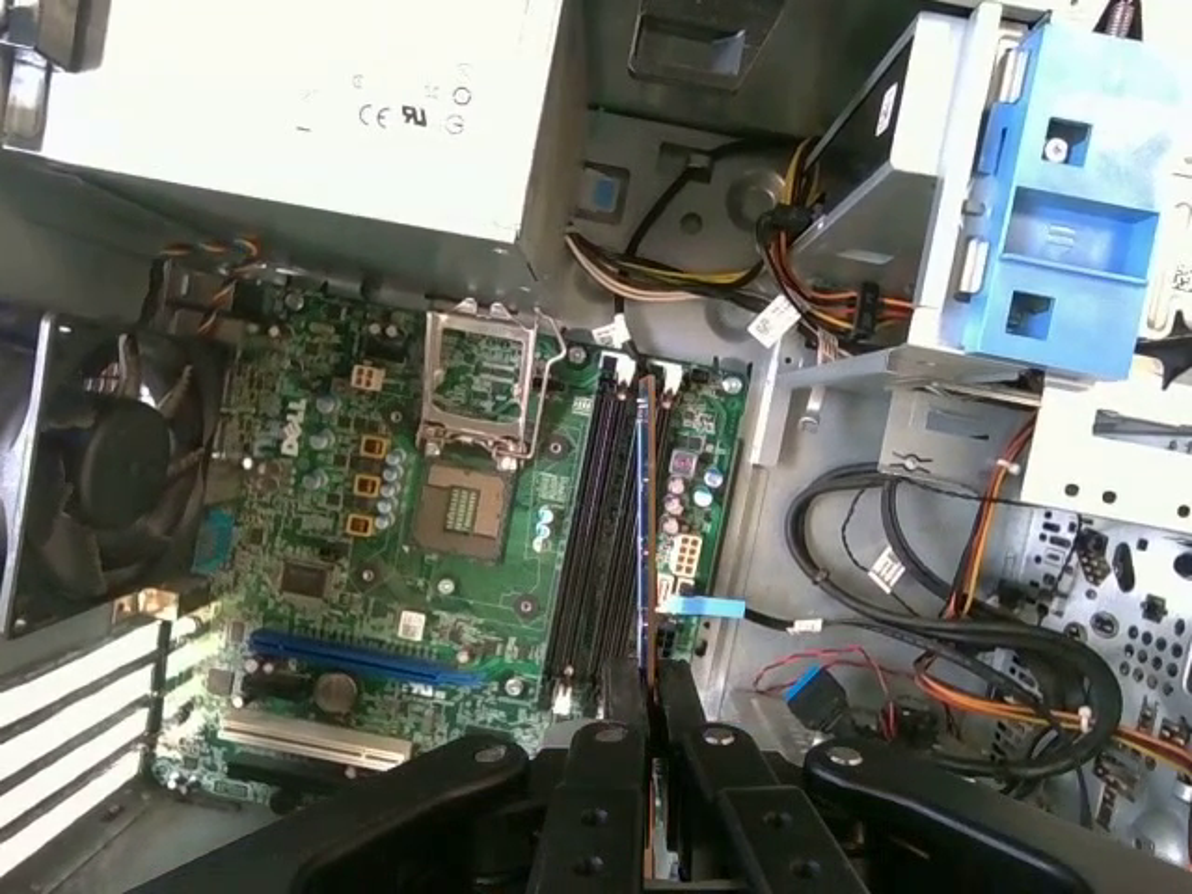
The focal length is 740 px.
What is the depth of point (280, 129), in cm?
19.3
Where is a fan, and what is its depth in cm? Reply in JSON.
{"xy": [103, 466], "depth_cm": 23.2}
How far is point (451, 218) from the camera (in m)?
0.194
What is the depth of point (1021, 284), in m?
0.182
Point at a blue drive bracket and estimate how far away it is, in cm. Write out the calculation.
Pixel: (1053, 205)
Edge pixels: (1033, 363), (1101, 36)
Size in pixels = sqrt((1101 - 1033)^2 + (363 - 36)^2) = 334 px
Actual size ≈ 8.2 cm
Distance = focal length * actual size / size in pixels = 740 * 8.2 / 334 = 18.2 cm
